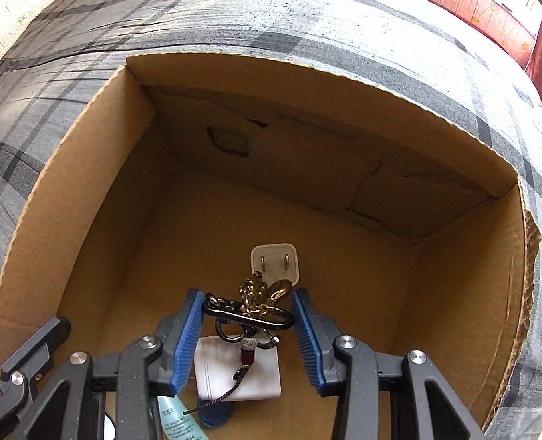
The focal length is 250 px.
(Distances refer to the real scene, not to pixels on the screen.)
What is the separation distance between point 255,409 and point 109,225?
15.8 centimetres

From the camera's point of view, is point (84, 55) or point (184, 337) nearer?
point (184, 337)

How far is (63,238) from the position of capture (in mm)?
90

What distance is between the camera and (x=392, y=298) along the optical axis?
0.520 ft

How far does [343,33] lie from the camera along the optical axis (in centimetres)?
27.8

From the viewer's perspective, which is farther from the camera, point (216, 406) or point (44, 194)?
point (216, 406)

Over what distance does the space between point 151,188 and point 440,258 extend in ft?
0.674

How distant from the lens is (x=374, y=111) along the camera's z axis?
8.8 centimetres

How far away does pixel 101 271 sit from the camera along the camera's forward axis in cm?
13.2

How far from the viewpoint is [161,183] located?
17.6 cm

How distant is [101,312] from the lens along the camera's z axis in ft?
0.462

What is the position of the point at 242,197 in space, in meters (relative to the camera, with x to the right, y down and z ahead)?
(-0.021, -0.017, 0.184)

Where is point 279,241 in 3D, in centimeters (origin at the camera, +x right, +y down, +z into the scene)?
(0.6, 1.5, 17.3)

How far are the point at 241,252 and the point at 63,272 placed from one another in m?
0.117

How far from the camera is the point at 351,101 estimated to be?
89mm

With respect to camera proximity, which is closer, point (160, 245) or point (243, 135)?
point (243, 135)

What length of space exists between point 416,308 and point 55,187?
0.221 meters
